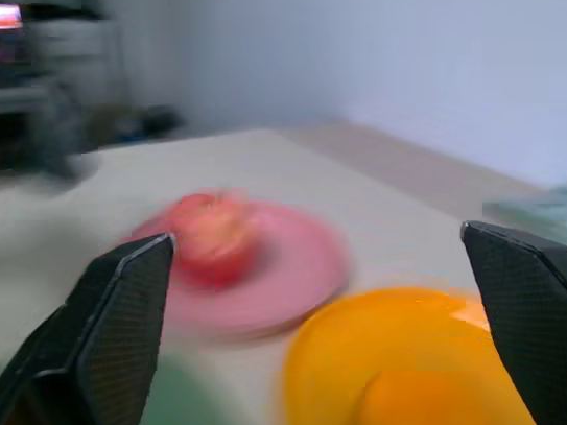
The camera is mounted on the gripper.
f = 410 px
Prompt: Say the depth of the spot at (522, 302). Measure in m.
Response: 0.078

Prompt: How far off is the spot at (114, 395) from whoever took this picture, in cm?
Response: 6.5

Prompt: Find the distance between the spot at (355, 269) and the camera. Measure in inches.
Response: 14.1

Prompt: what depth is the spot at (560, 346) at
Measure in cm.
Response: 6.8

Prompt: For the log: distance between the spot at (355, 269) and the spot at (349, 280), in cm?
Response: 1.7

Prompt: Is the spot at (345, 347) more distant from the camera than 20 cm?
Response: Yes

